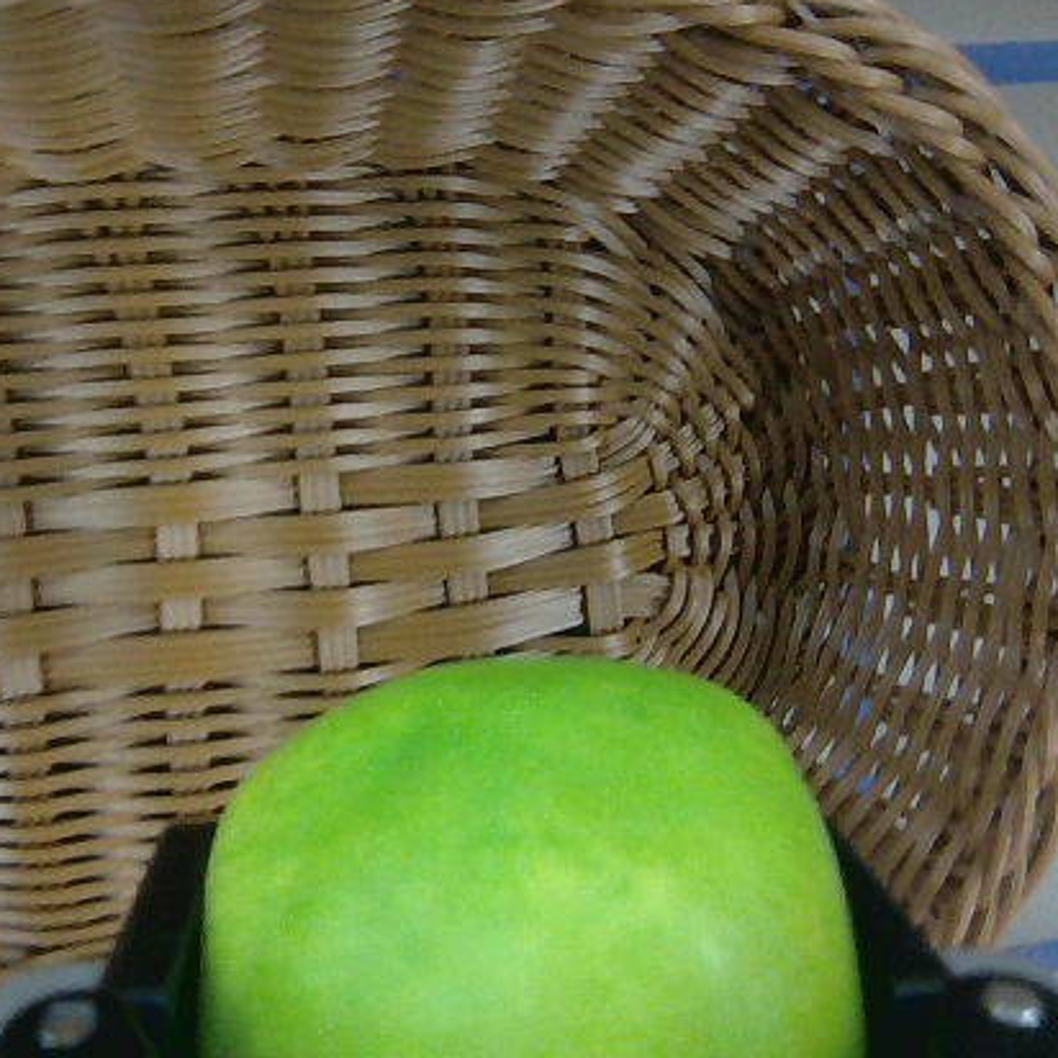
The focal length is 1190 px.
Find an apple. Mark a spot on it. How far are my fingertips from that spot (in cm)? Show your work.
Where the fingertips would meet: at (493, 871), depth ~ 16.0 cm
Apple: at (507, 858), depth ~ 12.4 cm
Ahead = object depth - fingertip depth = 12.4 - 16.0 = -3.6 cm
Right of the fingertips ~ -0.1 cm
Down from the fingertips ~ -1.4 cm
Total distance = sqrt(ahead**2 + right**2 + down**2) = sqrt((-3.6)**2 + (-0.1)**2 + (-1.4)**2) = 3.9 cm
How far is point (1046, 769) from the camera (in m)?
0.235
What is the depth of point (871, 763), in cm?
26.3
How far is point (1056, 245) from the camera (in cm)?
21.5
